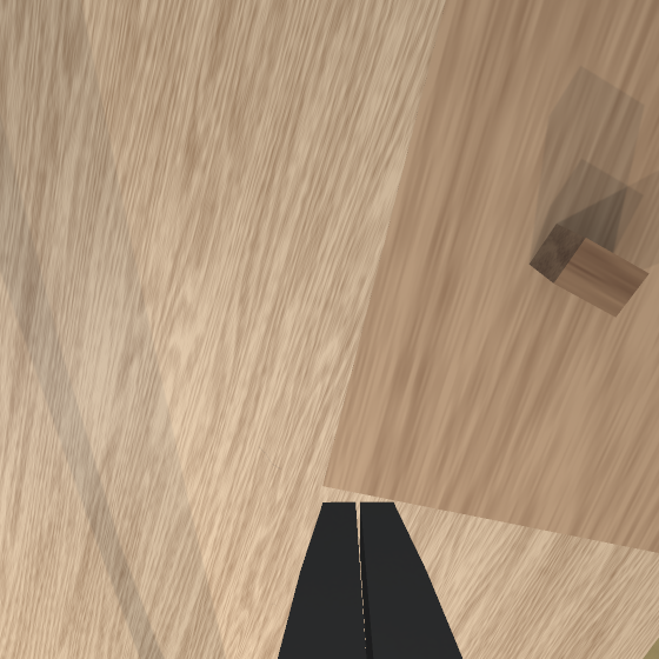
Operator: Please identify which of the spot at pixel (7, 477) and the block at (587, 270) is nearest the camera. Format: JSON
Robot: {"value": "block at (587, 270)"}
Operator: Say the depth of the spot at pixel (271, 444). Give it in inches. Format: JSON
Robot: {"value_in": 14.4}
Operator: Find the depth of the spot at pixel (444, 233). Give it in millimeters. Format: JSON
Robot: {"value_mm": 311}
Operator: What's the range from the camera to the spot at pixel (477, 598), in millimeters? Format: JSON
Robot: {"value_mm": 406}
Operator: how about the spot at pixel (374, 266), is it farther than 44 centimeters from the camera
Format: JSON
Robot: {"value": false}
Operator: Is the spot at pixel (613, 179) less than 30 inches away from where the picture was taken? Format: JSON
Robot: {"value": true}
